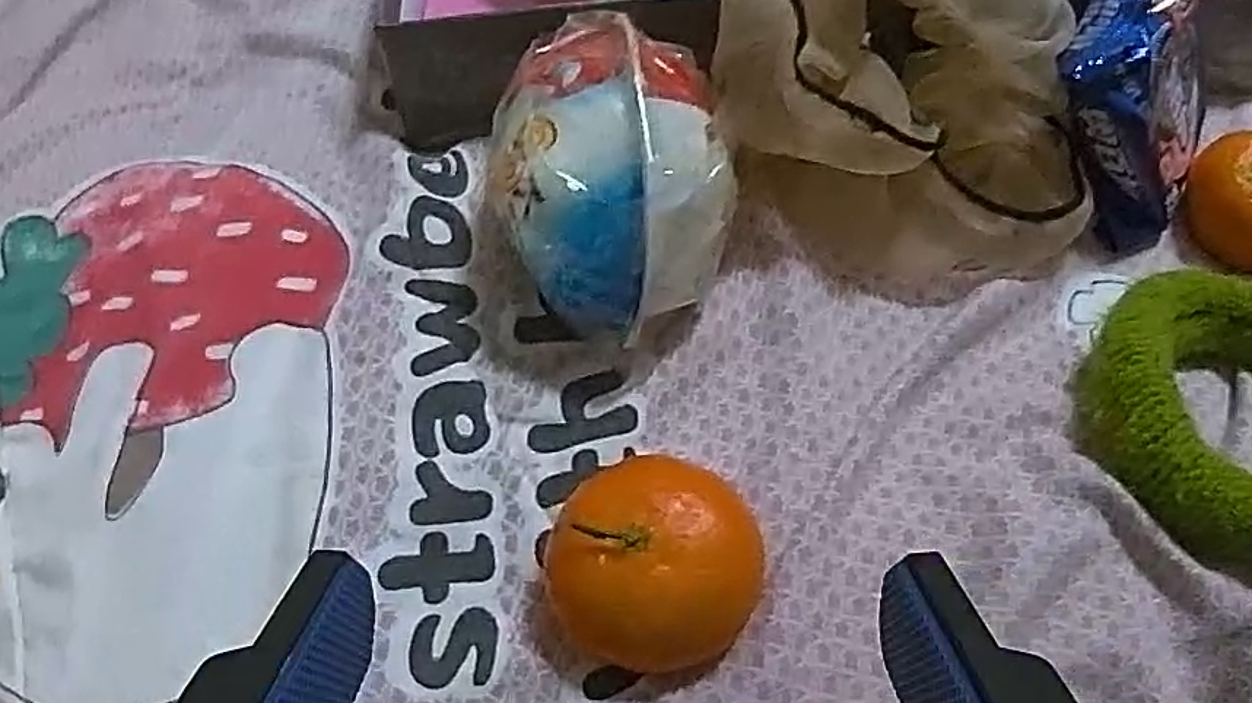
Input: I want the one farther from the camera, the ball at x=615, y=188 or the orange at x=655, y=566. Format: JSON
Output: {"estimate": "ball"}
Input: Determine whether the ball at x=615, y=188 is narrower than 70 millimeters. Format: JSON
Output: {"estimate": true}
Input: Give me the width of the orange at x=655, y=566, please. Use millimetres. Format: JSON
Output: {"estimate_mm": 37}
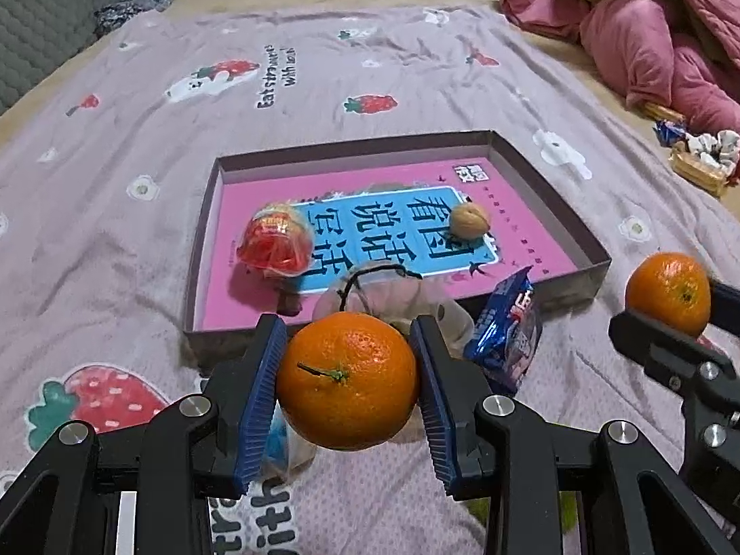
Input: I want the one farther from the camera, the walnut at x=471, y=219 or the strawberry-print bedspread at x=87, y=160. Format: JSON
Output: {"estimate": "strawberry-print bedspread"}
Input: Determine whether the red wrapped sweet at x=272, y=243 is narrower than 70 millimeters. Format: JSON
Output: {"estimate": true}
